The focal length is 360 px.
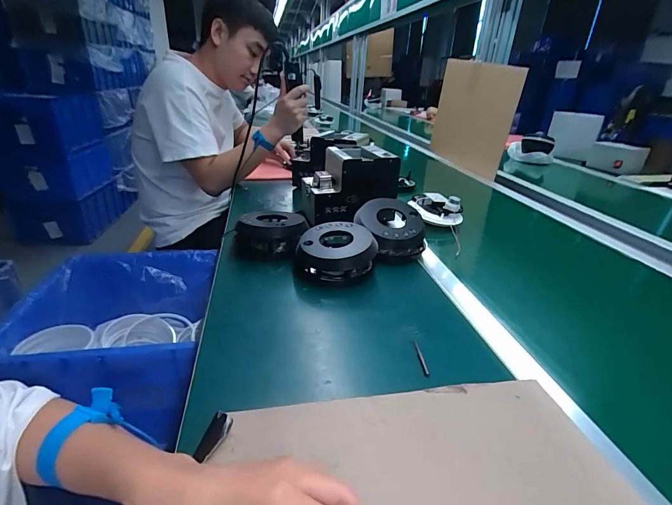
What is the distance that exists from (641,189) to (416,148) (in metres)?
0.970

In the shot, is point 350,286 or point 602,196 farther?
point 602,196

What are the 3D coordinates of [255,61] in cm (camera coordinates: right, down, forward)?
(-21.8, -51.8, 97.6)

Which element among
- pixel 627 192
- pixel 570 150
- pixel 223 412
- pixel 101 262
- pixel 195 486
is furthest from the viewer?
pixel 570 150

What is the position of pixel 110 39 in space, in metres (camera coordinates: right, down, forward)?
(-1.423, -1.343, 2.268)

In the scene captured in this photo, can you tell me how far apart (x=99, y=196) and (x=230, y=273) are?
94.28 inches

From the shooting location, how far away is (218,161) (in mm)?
959

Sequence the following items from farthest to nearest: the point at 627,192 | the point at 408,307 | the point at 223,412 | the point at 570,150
the point at 570,150 > the point at 627,192 > the point at 408,307 > the point at 223,412

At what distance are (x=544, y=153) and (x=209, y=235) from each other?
140.3 centimetres

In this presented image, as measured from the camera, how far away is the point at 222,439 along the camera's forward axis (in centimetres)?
30.9

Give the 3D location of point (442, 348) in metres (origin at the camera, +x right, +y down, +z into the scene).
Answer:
(0.129, 0.116, 0.433)

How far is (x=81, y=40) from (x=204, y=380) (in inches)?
93.53

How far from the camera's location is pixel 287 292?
21.31 inches

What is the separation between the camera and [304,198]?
0.809 m

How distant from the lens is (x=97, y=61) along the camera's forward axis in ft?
6.825

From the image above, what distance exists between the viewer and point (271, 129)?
1062 mm

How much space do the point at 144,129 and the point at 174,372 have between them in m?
0.638

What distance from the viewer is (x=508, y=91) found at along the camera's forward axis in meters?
1.198

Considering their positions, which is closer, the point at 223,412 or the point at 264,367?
the point at 223,412

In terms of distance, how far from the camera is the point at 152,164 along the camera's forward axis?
1011 millimetres

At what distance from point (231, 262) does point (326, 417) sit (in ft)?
1.114

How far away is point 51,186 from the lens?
1999 millimetres
